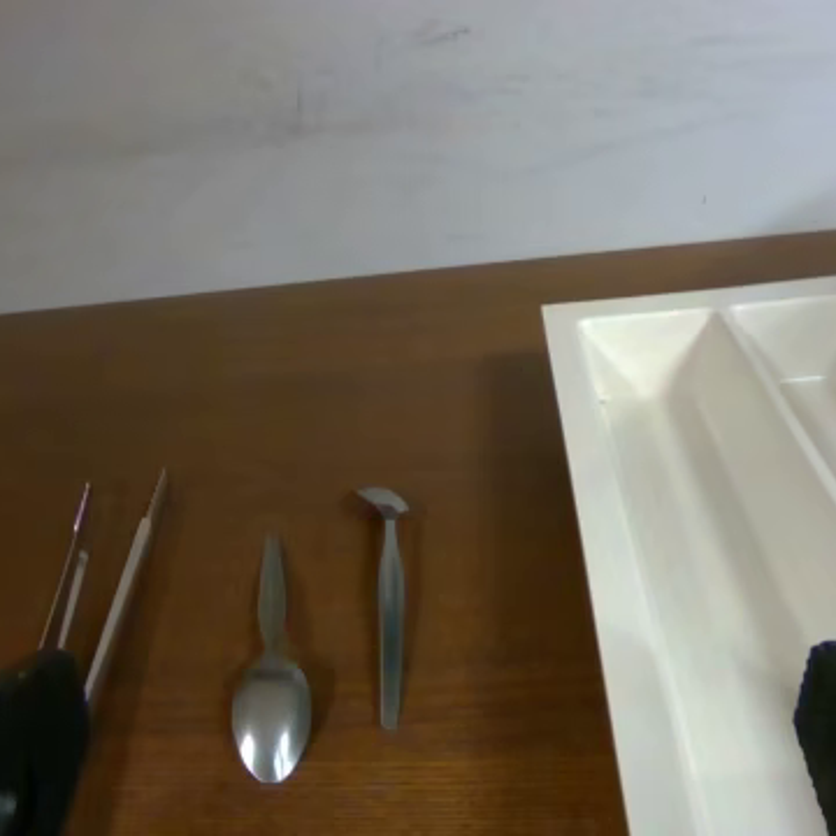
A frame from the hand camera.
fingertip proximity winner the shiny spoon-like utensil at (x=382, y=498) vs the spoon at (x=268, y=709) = the spoon
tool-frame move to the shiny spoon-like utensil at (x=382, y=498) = left by 3.3 cm / down by 12.7 cm / forward by 24.8 cm
